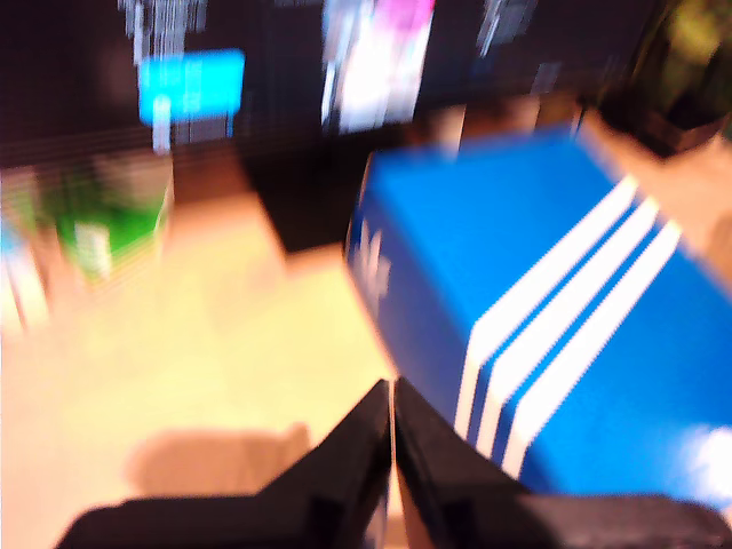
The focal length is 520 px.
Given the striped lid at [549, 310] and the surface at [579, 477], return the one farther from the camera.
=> The striped lid at [549, 310] lies farther out.
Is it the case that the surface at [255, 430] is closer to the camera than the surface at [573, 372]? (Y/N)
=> N.
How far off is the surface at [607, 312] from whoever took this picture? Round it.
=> About 31 centimeters from the camera.
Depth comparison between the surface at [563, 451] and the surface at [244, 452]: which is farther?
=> That's the surface at [244, 452].
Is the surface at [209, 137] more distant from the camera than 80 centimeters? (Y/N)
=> N.
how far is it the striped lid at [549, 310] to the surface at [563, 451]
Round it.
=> It comes to 8 centimeters.
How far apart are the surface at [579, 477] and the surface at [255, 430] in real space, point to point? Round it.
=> My estimate is 21 centimeters.
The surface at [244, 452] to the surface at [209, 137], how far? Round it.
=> approx 22 centimeters
